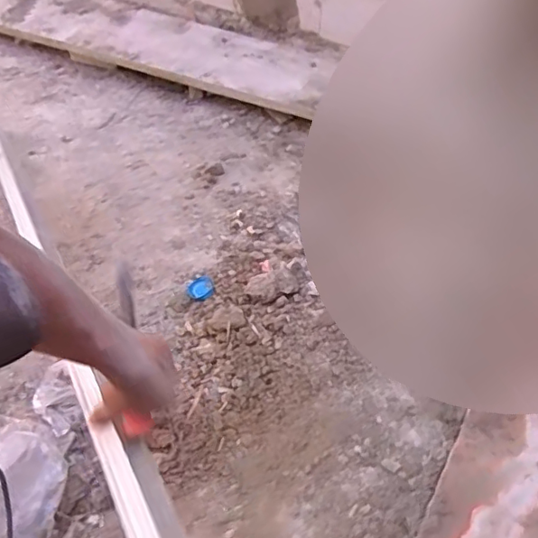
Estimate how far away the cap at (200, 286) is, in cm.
120.2
